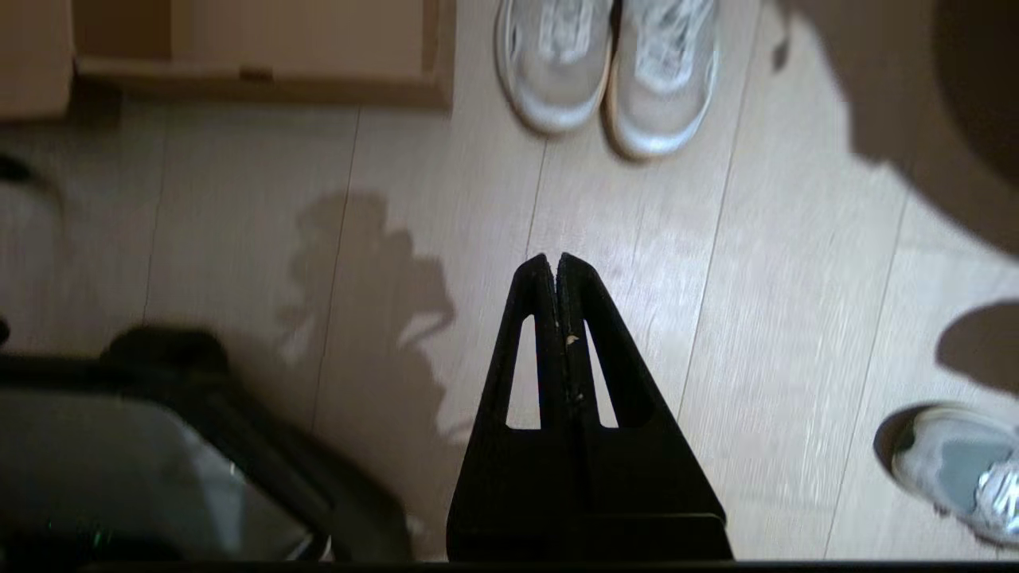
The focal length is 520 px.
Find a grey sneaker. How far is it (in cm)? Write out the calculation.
Pixel: (957, 450)
Endpoints: (949, 513), (988, 417)
Size in the image = √((988 - 949)² + (513 - 417)²) = 104 px
Actual size ≈ 11.2 cm
Depth = focal length · actual size / size in the image = 520 · 11.2 / 104 = 56.0 cm
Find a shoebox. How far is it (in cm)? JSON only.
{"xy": [359, 52], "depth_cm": 55.0}
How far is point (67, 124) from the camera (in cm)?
55.5
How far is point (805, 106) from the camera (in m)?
0.559
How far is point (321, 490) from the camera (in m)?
0.386
